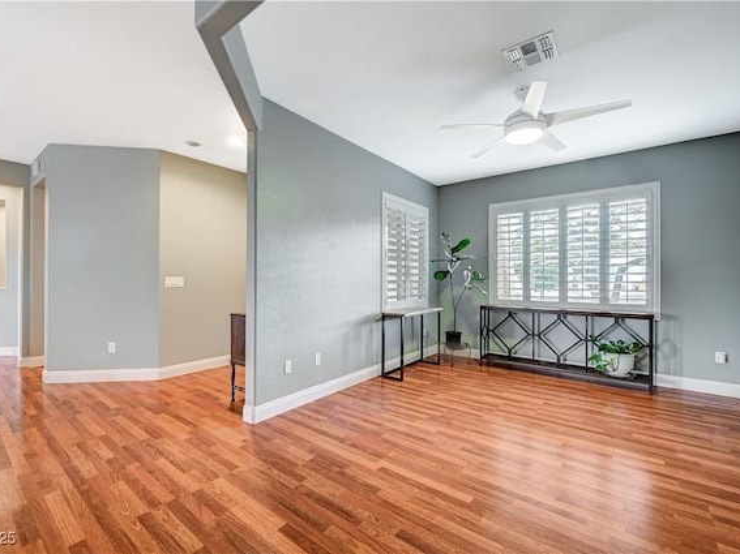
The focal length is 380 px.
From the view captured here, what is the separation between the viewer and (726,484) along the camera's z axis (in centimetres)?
230

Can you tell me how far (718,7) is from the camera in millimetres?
2183

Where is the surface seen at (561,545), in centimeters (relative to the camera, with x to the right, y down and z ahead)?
(90, 127, 180)

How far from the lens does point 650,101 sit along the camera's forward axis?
10.6 ft

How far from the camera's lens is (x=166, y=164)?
14.7ft

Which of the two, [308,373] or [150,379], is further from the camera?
[150,379]

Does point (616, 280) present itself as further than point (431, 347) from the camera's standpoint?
No

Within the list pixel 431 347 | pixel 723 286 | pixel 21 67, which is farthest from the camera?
pixel 431 347

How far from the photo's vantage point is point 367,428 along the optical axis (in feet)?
10.0

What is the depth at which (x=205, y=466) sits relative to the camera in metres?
2.44

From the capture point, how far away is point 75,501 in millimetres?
2034

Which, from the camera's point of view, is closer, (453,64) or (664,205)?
(453,64)

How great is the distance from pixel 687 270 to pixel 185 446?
515 centimetres

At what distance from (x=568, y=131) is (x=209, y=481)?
4364 mm

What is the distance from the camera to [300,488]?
7.24 feet

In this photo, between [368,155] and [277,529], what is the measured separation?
3.81 metres

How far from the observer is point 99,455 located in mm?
2536

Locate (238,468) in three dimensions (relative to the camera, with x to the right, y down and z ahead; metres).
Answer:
(-0.86, 1.24, 2.41)

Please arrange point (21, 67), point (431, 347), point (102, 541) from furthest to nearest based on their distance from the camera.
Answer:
point (431, 347), point (21, 67), point (102, 541)

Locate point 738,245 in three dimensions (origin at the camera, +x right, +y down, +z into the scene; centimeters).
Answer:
(373, -32, 392)

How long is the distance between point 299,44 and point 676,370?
4.91 meters

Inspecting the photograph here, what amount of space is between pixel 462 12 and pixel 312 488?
9.57 feet

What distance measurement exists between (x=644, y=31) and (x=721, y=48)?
632 mm
